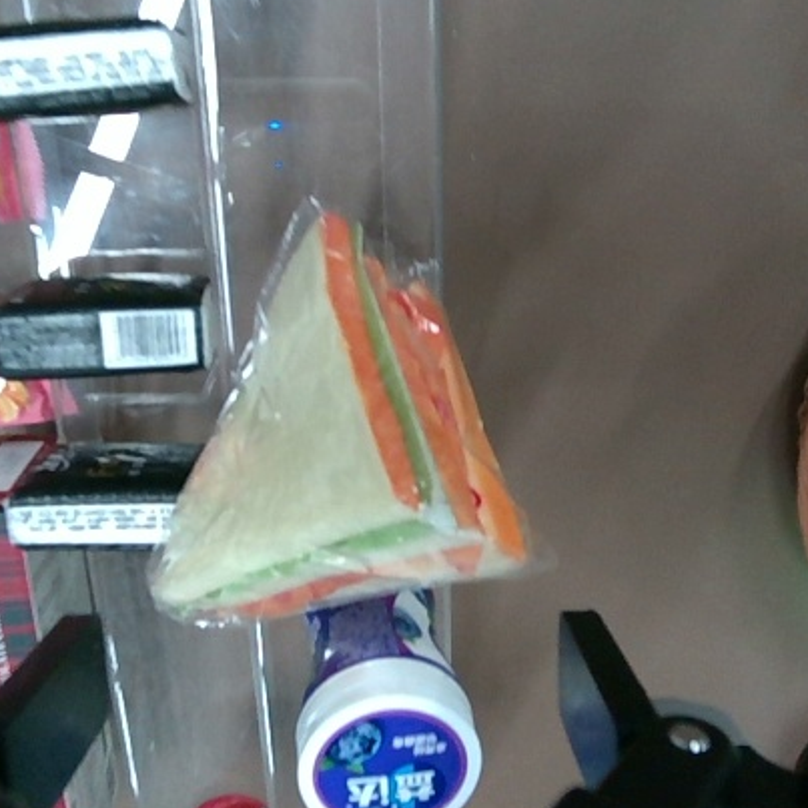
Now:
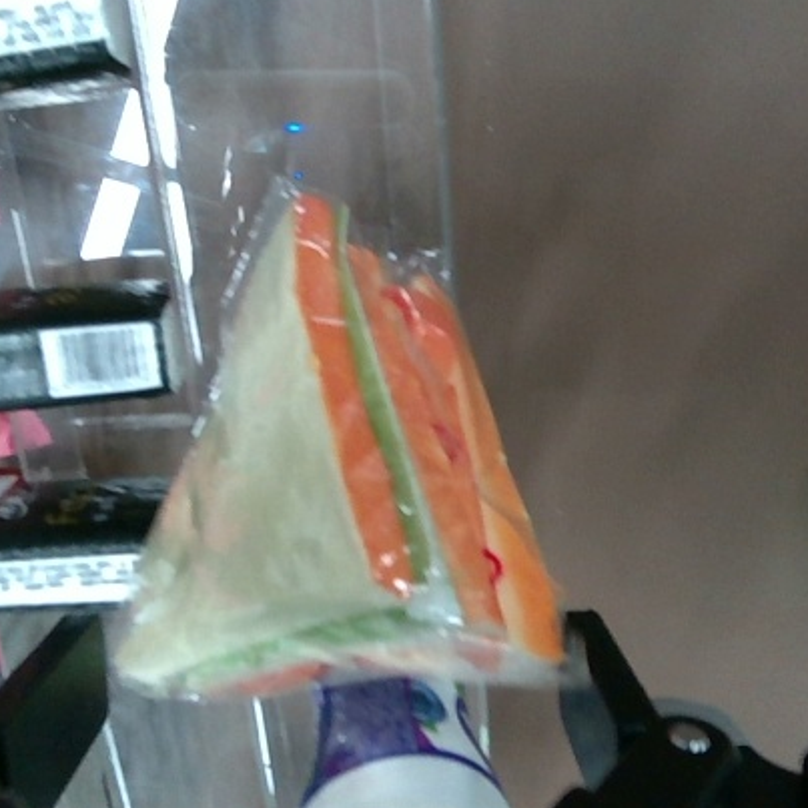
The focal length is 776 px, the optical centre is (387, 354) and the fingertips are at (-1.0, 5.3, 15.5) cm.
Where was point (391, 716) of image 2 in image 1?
[379, 632]
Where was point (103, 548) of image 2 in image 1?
[137, 497]
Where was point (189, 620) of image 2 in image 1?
[236, 541]
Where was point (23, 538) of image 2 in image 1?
[69, 486]
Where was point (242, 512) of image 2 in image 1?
[282, 457]
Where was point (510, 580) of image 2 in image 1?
[486, 507]
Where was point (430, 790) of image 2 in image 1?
[410, 681]
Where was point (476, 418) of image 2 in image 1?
[461, 393]
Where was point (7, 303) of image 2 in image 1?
[69, 288]
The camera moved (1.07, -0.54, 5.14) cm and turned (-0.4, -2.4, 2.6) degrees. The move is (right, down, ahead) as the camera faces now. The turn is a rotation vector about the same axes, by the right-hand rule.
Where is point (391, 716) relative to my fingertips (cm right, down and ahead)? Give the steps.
Match in image 1: (379, 632)
Lens distortion: small
Corrected for the turn = (379, 632) rotated by (0.4, 2.4, -2.6) degrees = (424, 625)
Disparity in y = 625 − 716 = -91 px
Pixels from centre = 625 − 354 = 271 px
Depth = (focal length × move down − pixels from centre × move ahead) ÷ disparity = (776 × (-0.54) − 271 × 5.14) ÷ (-91) = (-419.04 − 1392.94) ÷ (-91) = -1811.98 ÷ (-91) = 19.9 cm
Right of the camera = (x − centre x) × depth ÷ focal length = (391 − 387) × 19.9 ÷ 776 = 0.1 cm
Down from the camera = (y − centre y) × depth ÷ focal length = (716 − 354) × 19.9 ÷ 776 = 9.3 cm
Offset = (right, down, depth) − fingertips = (0.1, 9.3, 19.9) − (-1.0, 5.3, 15.5) = (1.1, 4.0, 4.4) cm
Between the fingers? no
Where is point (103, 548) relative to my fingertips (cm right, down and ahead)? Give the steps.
Match in image 1: (137, 497)
Lens distortion: small
Corrected for the turn = (137, 497) rotated by (0.4, 2.4, -2.6) degrees = (179, 500)
Disparity in x = 179 − 103 = 76 px
Pixels from centre = 179 − 387 = -208 px
Depth = (focal length × move right − pixels from centre × move ahead) ÷ disparity = (776 × 1.07 − (-208) × 5.14) ÷ 76 = (830.32 − (-1069.12)) ÷ 76 = 1899.44 ÷ 76 = 25.0 cm
Right of the camera = (x − centre x) × depth ÷ focal length = (103 − 387) × 25.0 ÷ 776 = -9.1 cm
Down from the camera = (y − centre y) × depth ÷ focal length = (548 − 354) × 25.0 ÷ 776 = 6.2 cm
Offset = (right, down, depth) − fingertips = (-9.1, 6.2, 25.0) − (-1.0, 5.3, 15.5) = (-8.1, 0.9, 9.5) cm
Between the fingers? no
